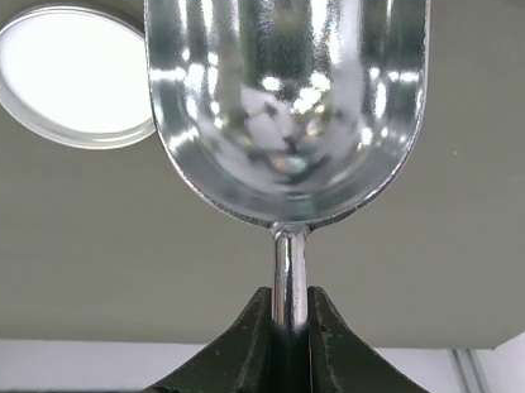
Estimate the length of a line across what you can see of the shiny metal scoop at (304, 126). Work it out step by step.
Real span ≈ 5.5 cm
Edge pixels: (157, 126), (418, 126)
Span in the image = 418 − 157 = 261 px
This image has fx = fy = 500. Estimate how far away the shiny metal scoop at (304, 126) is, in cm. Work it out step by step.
Distance from the camera = focal length × real span / span in the image = 500 × 5.5 / 261 = 10.5 cm
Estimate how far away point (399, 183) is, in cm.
37.1
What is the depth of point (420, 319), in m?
0.611
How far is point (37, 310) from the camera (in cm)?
44.1
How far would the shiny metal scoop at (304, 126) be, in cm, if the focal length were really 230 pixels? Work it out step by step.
Distance from the camera = focal length × real span / span in the image = 230 × 5.5 / 261 = 4.8 cm
